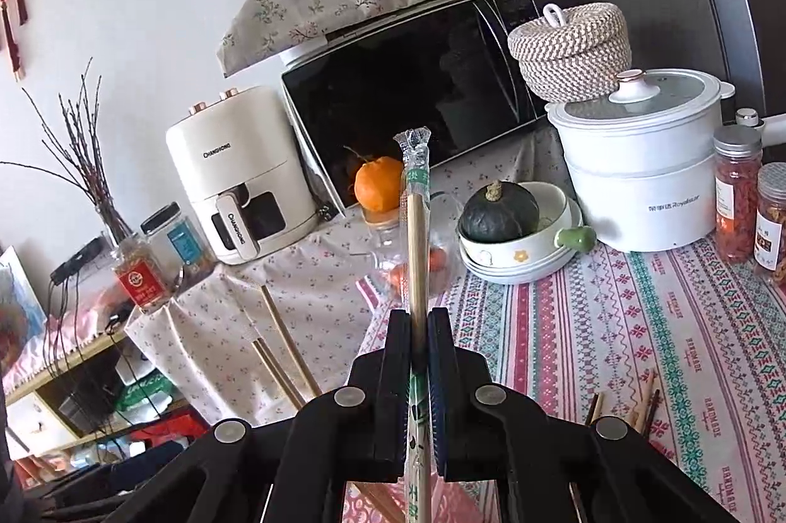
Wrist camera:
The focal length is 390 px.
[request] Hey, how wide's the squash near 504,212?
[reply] Roughly 97 millimetres.
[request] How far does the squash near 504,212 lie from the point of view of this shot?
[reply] Roughly 461 millimetres.
